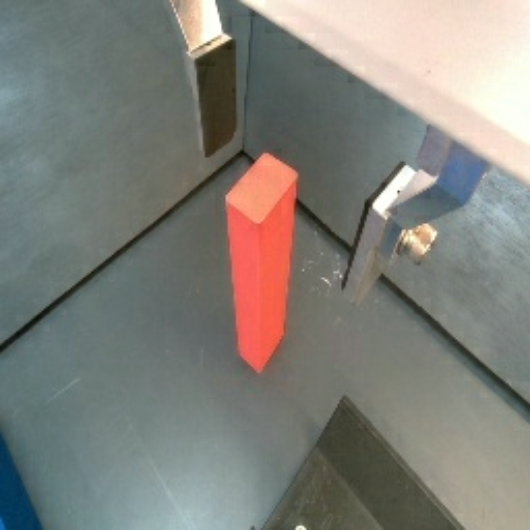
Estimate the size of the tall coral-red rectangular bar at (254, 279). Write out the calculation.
Actual size ≈ 15.0 cm
Endpoints: (248, 362), (265, 154)
Size in the image = sqrt((265 - 248)^2 + (362 - 154)^2) = 209 px
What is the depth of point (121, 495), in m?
0.251
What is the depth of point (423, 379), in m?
0.294
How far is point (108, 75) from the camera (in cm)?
34.0
